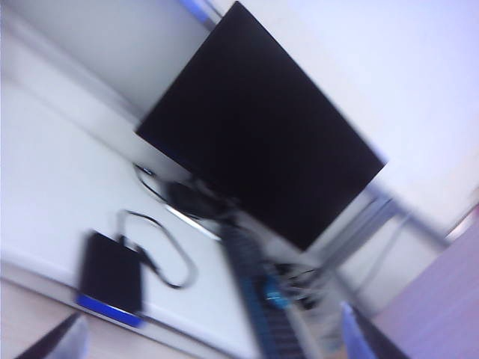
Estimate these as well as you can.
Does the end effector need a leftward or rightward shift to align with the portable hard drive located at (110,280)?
left
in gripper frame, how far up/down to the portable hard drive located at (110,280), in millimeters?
down by 198 millimeters
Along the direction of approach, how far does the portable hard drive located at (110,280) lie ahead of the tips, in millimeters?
207 millimeters
